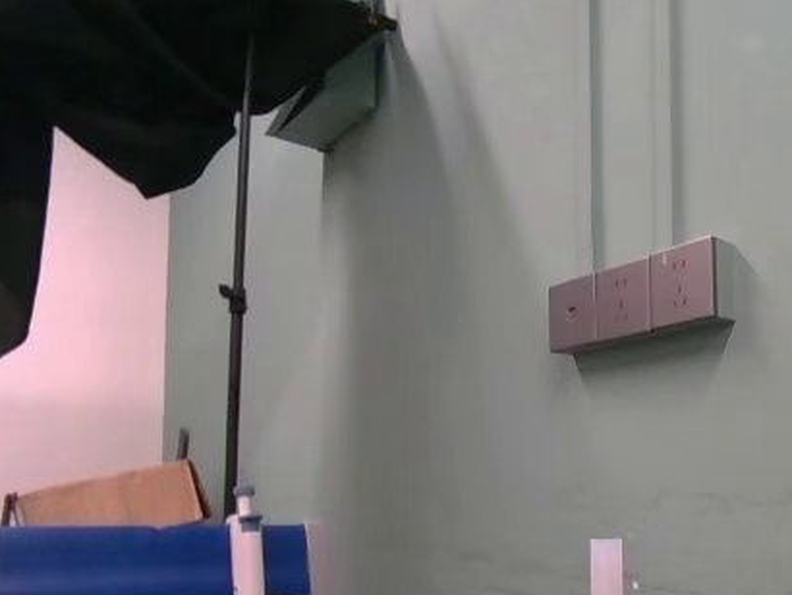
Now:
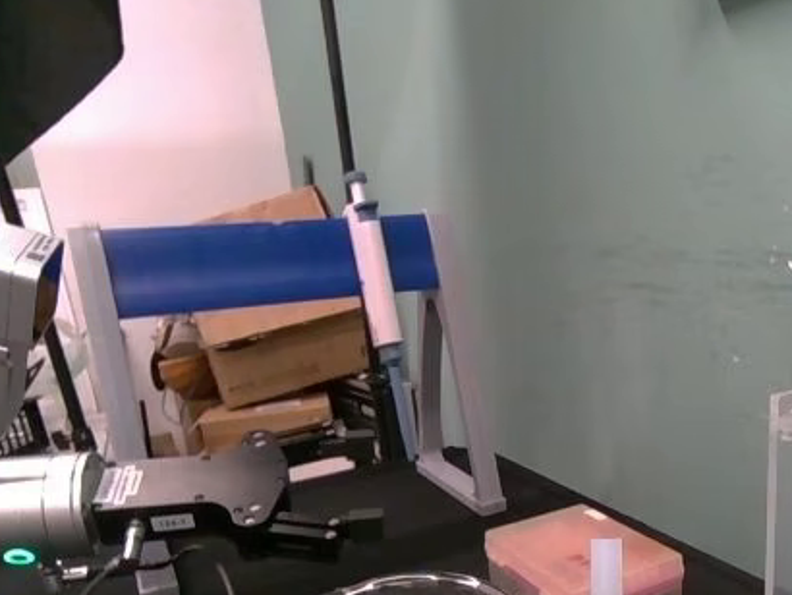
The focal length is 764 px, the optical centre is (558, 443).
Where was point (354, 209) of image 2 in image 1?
[238, 520]
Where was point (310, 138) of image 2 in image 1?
[190, 411]
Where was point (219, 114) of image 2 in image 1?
[101, 382]
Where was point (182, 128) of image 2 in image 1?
[59, 390]
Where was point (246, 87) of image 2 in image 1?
[135, 360]
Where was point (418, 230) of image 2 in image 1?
[296, 540]
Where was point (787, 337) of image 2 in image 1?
out of view
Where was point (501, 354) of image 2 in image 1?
out of view
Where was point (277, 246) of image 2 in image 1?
[156, 550]
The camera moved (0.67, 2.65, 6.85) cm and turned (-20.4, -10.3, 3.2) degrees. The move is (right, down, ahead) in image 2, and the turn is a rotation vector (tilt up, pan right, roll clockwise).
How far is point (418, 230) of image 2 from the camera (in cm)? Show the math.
In image 1: (296, 540)
Lens distortion: small
Without the rotation = (296, 540) rotated by (20.4, 10.3, -3.2) degrees = (438, 276)
Shift in y = 276 − 230 = 46 px
Pixels from centre = 276 − 443 = -167 px
Depth = (focal length × move down − pixels from centre × move ahead) / shift = (764 × 2.65 − (-167) × 6.85) / 46 = (2024.6 − (-1143.95)) / 46 = 3168.55 / 46 = 68.9 cm
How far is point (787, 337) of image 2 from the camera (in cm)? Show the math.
In image 1: out of view, so can't triangulate
Depth by eye ≈ 82.8 cm
